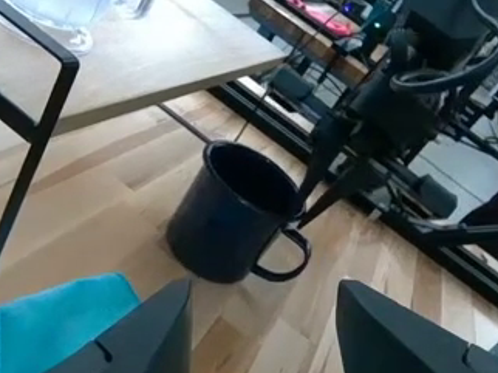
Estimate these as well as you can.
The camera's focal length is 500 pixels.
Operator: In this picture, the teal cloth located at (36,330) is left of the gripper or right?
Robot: left
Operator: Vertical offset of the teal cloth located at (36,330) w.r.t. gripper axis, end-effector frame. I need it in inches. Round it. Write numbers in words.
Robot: down four inches
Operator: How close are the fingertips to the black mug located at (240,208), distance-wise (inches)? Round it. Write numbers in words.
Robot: eleven inches
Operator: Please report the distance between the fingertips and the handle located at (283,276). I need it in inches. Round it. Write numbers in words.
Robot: fifteen inches
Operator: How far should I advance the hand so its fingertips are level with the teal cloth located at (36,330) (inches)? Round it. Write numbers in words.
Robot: six inches
